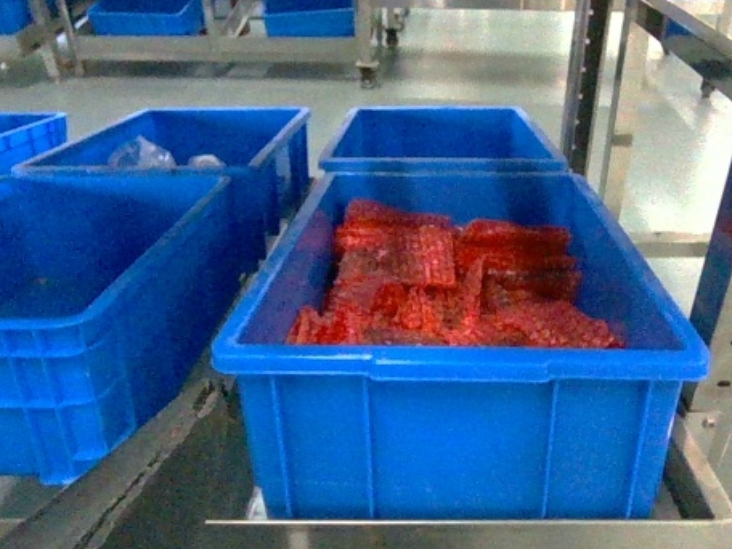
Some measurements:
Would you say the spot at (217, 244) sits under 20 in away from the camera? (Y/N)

N

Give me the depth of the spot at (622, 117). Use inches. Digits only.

42.1

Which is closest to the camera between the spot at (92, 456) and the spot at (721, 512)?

spot at (721, 512)

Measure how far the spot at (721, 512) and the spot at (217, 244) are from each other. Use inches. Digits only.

25.0

